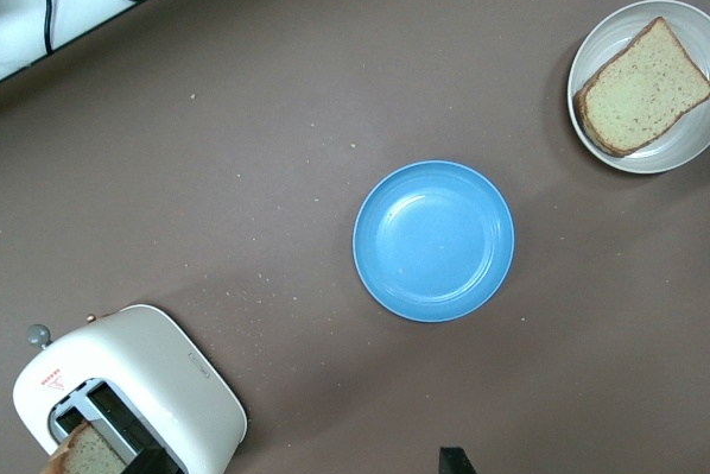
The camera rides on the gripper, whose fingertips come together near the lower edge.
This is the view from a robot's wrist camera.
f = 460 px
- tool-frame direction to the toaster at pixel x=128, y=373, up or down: down
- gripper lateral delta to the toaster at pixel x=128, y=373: 19 cm to the left
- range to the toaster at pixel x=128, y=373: 45 cm
